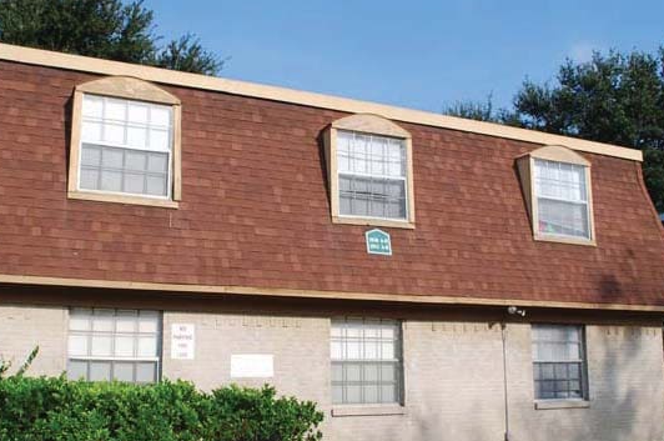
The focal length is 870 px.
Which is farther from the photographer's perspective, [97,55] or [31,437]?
[97,55]

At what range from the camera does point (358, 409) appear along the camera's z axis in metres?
13.3

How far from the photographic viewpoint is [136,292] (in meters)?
11.8

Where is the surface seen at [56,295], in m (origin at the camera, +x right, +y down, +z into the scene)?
(-3.68, 1.00, 11.48)

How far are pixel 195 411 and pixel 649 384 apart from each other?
967cm

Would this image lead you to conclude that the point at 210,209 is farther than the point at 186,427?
Yes

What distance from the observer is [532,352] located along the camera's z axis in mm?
15259

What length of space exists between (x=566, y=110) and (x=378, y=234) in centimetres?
2682

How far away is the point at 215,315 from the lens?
12.5m

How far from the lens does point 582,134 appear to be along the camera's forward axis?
37890mm

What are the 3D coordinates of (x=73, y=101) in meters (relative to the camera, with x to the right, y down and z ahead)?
(-3.74, -1.71, 12.46)

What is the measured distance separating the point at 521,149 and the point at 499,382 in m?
4.62

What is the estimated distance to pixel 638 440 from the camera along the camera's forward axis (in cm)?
1618

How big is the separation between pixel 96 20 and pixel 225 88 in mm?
13091

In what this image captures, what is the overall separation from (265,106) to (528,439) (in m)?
7.18

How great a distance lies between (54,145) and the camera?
12.2 metres

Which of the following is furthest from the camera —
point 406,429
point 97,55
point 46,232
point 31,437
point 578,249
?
point 97,55

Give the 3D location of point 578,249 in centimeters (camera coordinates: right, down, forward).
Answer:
(453, 53, 1610)

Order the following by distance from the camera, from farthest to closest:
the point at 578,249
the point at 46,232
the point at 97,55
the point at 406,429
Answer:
the point at 97,55 → the point at 578,249 → the point at 406,429 → the point at 46,232

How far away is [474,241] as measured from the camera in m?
14.8

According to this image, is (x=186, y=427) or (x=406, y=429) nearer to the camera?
(x=186, y=427)

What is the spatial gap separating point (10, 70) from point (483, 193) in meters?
8.18

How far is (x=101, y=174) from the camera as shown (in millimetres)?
12425
